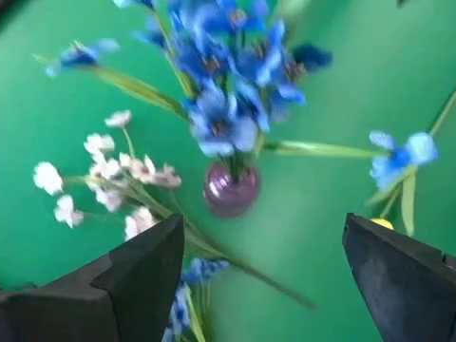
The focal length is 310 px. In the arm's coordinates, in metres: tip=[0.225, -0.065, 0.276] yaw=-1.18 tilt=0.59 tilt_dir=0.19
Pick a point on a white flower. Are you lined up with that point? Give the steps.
White flower: pixel (47, 177)
Where the gripper would land: (218, 239)
Offset right in the image ≈ -0.203 m
Offset up in the image ≈ 0.071 m
Image right, in the arm's axes = (cos(yaw), sin(yaw)) = (cos(-1.18), sin(-1.18)) = (0.381, -0.925)
Image up, in the arm's axes = (-sin(yaw), cos(yaw)) = (0.925, 0.381)
Move = offset right * image right + offset up * image up = -0.203 * (0.381, -0.925) + 0.071 * (0.925, 0.381) = (-0.012, 0.215) m
Goal = tip + move = (0.225, -0.065) + (-0.012, 0.215) = (0.213, 0.150) m
Length of the move = sqrt((-0.012)^2 + 0.215^2) = 0.215 m
Lined up (within 0.02 m)? 0.215 >= 0.02, so no
